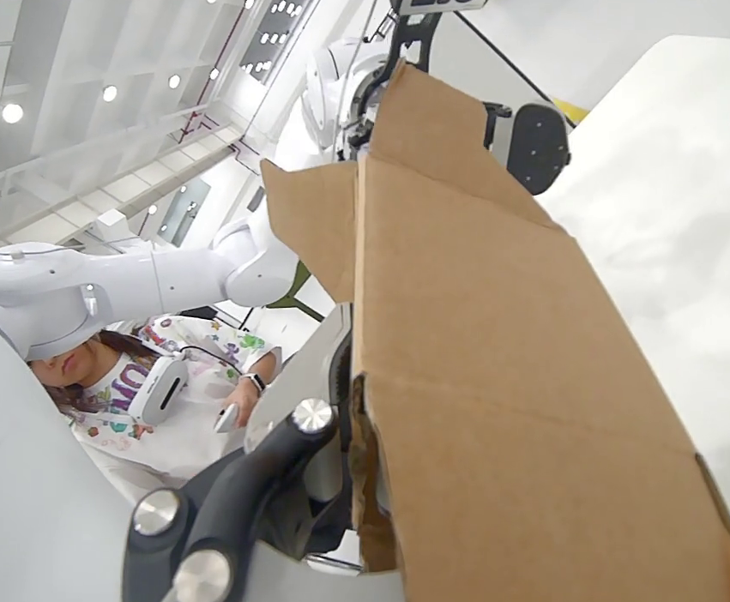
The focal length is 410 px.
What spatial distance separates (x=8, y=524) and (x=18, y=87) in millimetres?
5735

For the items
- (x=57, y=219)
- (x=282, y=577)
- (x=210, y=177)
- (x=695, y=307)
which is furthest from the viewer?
(x=210, y=177)

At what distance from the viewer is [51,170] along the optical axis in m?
5.17

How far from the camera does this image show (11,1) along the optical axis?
3628 mm

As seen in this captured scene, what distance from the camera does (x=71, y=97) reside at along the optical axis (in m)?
4.84

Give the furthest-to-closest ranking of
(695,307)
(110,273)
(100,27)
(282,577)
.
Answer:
(100,27) > (110,273) > (695,307) > (282,577)

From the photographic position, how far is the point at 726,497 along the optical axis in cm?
21.0

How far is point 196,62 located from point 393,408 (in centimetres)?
785.3

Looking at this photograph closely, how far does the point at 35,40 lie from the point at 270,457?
19.498 ft

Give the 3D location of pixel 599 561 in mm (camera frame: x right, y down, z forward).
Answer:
(37, 42, 62)

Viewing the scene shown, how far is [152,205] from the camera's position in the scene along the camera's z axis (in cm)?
619.8

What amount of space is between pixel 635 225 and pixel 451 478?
41.0 cm

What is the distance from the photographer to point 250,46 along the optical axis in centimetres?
634.6

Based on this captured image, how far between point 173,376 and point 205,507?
3.160ft

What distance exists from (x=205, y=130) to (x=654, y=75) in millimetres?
7292

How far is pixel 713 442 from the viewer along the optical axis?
0.23 m

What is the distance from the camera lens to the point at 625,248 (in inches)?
14.82

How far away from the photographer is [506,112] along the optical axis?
0.27 m

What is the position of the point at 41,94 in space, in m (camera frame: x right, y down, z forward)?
(-3.634, -2.313, 4.454)

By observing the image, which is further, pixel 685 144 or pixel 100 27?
pixel 100 27

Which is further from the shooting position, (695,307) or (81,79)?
(81,79)

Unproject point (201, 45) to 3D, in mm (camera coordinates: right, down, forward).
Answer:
(-2543, -3943, 6208)

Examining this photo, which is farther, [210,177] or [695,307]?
[210,177]
